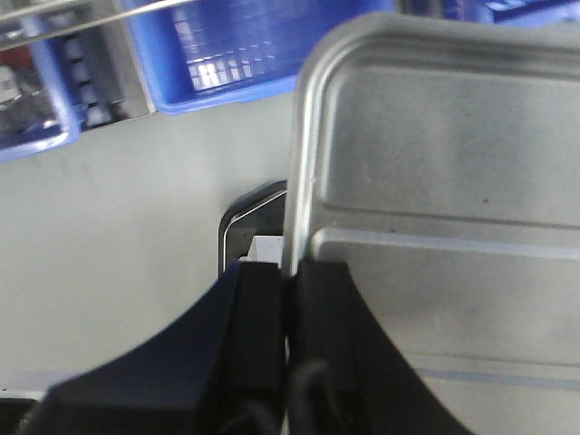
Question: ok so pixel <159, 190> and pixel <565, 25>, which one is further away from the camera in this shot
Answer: pixel <159, 190>

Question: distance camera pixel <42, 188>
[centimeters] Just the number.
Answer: 113.9

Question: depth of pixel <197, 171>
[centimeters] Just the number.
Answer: 95.9

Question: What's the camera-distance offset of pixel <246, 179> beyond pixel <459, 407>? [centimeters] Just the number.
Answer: 82.2

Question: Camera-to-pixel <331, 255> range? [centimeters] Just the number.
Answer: 13.4

